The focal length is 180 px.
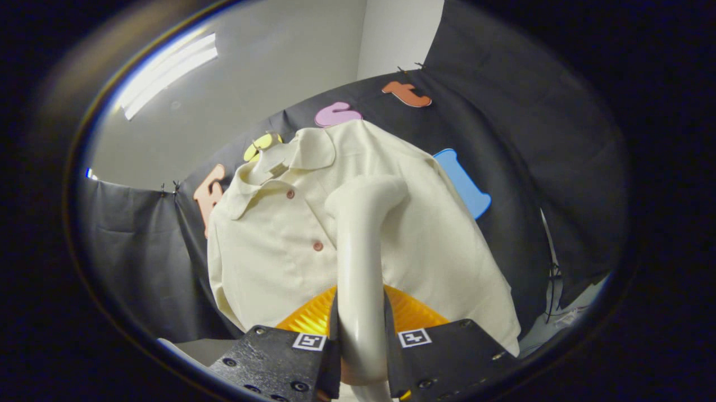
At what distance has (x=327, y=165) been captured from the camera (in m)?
0.284

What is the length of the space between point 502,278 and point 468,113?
83.5 centimetres

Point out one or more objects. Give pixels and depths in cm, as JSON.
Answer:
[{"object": "buttons", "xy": [317, 245], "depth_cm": 23.1}, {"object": "shirt", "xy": [268, 252], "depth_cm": 23.4}]

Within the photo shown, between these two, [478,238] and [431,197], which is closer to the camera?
[478,238]

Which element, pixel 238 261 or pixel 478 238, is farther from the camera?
pixel 238 261

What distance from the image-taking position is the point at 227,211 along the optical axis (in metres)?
0.276

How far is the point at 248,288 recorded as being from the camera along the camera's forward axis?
0.212m

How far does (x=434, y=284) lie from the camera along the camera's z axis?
0.627 ft

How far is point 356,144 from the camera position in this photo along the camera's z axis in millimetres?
306

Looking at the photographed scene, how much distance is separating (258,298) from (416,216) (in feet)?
0.864

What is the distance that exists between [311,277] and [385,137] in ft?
0.912

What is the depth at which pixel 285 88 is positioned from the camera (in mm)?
1589

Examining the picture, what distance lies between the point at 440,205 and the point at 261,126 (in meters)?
0.947

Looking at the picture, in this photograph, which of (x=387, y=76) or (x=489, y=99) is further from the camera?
(x=387, y=76)

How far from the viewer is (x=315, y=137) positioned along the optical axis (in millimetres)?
315

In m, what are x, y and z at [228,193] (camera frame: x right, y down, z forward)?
(-0.253, -0.020, 0.295)

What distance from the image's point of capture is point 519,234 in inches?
18.36

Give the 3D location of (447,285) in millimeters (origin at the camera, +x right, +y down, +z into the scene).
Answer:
(111, 119, 186)
